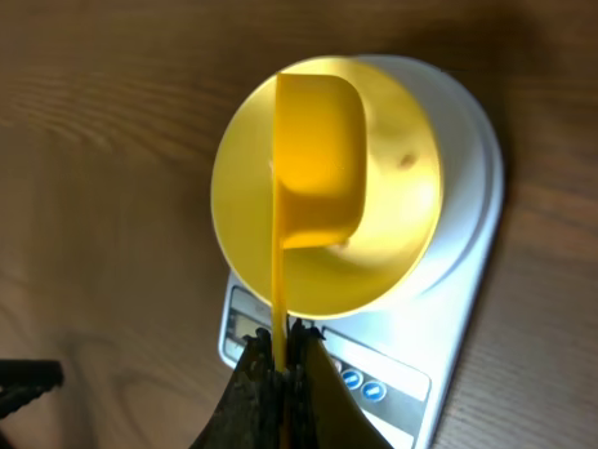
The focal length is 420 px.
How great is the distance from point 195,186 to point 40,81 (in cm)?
30.7

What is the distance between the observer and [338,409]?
0.06 m

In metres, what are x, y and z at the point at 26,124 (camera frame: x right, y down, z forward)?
(-0.345, -0.126, 0.503)

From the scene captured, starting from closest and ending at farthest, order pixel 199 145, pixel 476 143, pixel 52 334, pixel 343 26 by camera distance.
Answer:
pixel 476 143, pixel 343 26, pixel 199 145, pixel 52 334

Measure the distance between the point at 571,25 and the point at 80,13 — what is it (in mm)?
467

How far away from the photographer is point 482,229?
211mm

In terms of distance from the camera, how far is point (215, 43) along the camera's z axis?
340 mm

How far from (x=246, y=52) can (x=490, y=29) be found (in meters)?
0.17

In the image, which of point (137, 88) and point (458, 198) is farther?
point (137, 88)

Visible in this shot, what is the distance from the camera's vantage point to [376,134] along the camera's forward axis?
0.20 m

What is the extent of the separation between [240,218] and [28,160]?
41.2cm

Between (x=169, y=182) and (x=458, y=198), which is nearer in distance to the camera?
(x=458, y=198)

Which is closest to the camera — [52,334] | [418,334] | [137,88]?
[418,334]

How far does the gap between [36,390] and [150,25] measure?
1.067 ft

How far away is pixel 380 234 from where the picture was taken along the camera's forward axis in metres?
0.21

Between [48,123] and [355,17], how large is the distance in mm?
389

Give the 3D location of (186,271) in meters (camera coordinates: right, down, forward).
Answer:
(-0.095, 0.039, 0.347)

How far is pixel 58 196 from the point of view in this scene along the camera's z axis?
45.4cm

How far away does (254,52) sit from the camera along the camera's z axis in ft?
1.04

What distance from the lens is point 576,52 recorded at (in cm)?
21.4

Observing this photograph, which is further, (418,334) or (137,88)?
(137,88)

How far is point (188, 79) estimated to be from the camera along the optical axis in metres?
0.35

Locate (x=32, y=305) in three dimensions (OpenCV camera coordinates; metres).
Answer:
(-0.316, 0.096, 0.475)
